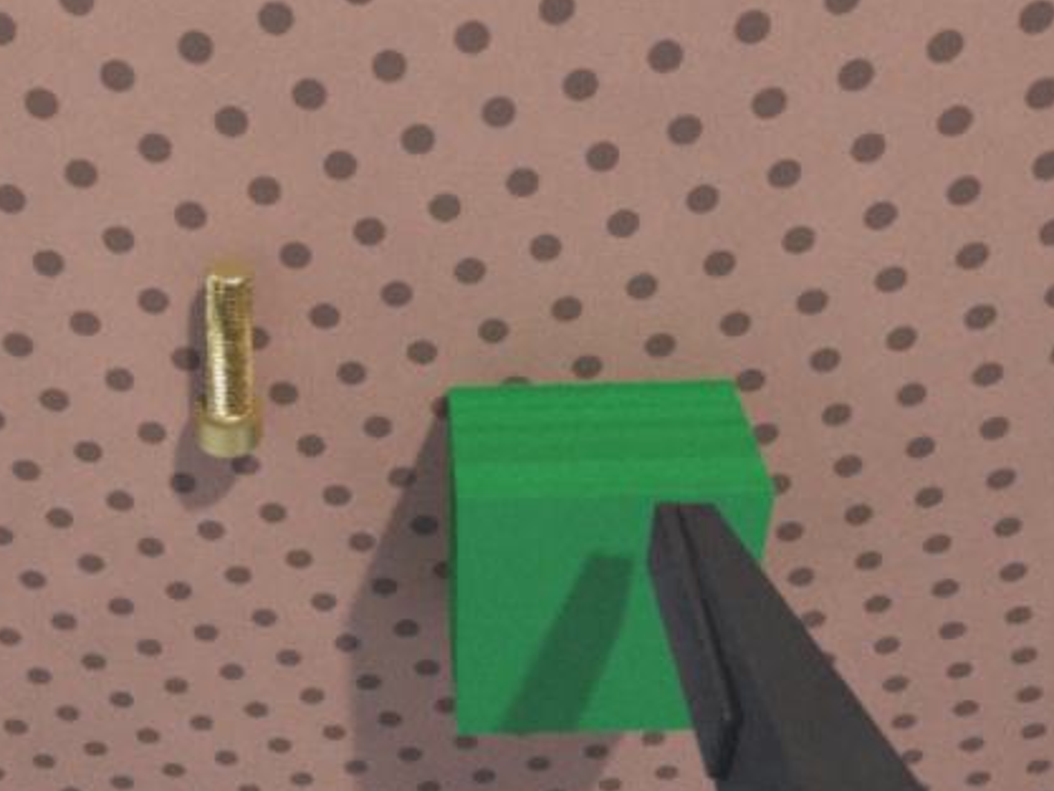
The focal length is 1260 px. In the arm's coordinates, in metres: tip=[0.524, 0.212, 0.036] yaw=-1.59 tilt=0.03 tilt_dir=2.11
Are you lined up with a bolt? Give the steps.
Bolt: pixel (228, 365)
Spot straight below the gripper: (269, 369)
Gap right in the image ≈ -0.004 m
Gap up in the image ≈ 0.006 m
Image right, in the arm's axes = (cos(yaw), sin(yaw)) = (cos(-1.59), sin(-1.59)) = (-0.019, -1.000)
Image up, in the arm's axes = (-sin(yaw), cos(yaw)) = (1.000, -0.019)
Move = gap right * image right + gap up * image up = -0.004 * (-0.019, -1.000) + 0.006 * (1.000, -0.019) = (0.006, 0.004) m
Goal = tip + move = (0.524, 0.212) + (0.006, 0.004) = (0.530, 0.216) m
Length of the move = sqrt(0.006^2 + 0.004^2) = 0.007 m
Lined up (within 0.02 m)? 0.007 < 0.02, so yes
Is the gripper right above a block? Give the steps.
Block: pixel (580, 544)
Spot straight below the gripper: (269, 369)
Gap right in the image ≈ 0.040 m
Gap up in the image ≈ -0.010 m
Image right, in the arm's axes = (cos(yaw), sin(yaw)) = (cos(-1.59), sin(-1.59)) = (-0.019, -1.000)
Image up, in the arm's axes = (-sin(yaw), cos(yaw)) = (1.000, -0.019)
Move = gap right * image right + gap up * image up = 0.040 * (-0.019, -1.000) + (-0.010) * (1.000, -0.019) = (-0.011, -0.040) m
Goal = tip + move = (0.524, 0.212) + (-0.011, -0.040) = (0.513, 0.172) m
Length of the move = sqrt((-0.011)^2 + (-0.040)^2) = 0.041 m
Lined up (within 0.02 m)? 0.041 >= 0.02, so no
